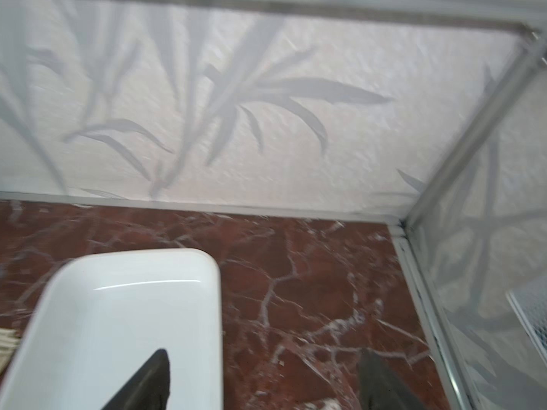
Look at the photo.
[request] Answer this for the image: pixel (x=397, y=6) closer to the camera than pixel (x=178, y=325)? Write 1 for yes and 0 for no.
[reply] 1
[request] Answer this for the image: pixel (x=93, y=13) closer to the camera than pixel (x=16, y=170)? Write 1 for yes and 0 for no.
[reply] 1
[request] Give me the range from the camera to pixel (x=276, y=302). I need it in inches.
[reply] 17.7 in.
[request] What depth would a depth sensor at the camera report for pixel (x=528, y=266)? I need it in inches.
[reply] 14.9 in.
